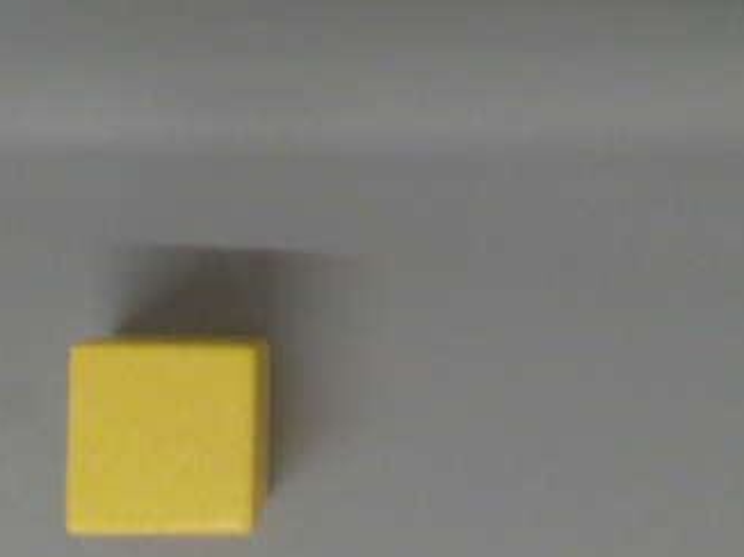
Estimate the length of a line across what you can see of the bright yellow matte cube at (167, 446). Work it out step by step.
True size: about 4.5 cm
Opposite edges: (167, 338), (167, 533)
Size in the image = 533 - 338 = 195 px
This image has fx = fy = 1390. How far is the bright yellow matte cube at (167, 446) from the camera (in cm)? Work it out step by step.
Depth = focal length * true size / size in the image = 1390 * 4.5 / 195 = 32.1 cm
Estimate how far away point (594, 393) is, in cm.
37.2
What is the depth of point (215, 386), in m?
0.327
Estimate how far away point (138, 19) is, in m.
0.345
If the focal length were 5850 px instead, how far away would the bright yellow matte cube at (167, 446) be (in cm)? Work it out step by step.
Depth = focal length * true size / size in the image = 5850 * 4.5 / 195 = 135.0 cm
